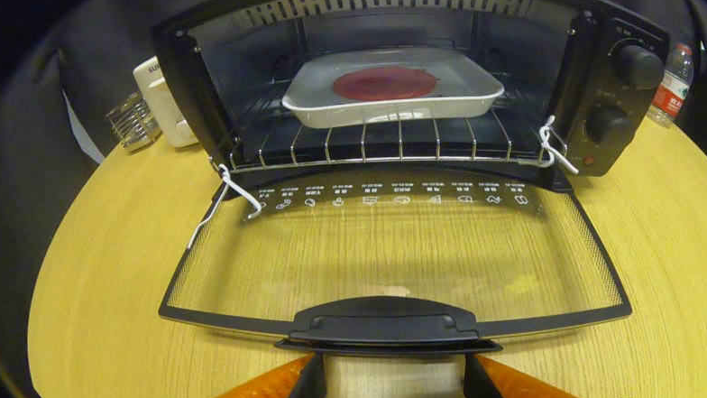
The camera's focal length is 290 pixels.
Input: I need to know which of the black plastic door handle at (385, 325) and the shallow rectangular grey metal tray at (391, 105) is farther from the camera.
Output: Looks like the shallow rectangular grey metal tray.
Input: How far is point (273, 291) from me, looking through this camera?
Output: 16.5 centimetres from the camera.
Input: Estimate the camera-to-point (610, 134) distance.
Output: Around 13.8 centimetres.
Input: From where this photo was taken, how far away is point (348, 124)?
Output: It's about 18.2 centimetres away.
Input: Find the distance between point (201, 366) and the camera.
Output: Point (201, 366) sits about 13.2 centimetres away.
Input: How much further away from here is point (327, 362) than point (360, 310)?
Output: Point (327, 362) sits 2.3 centimetres further back.
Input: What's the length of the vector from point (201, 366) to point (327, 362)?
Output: I'd say 8.5 centimetres.
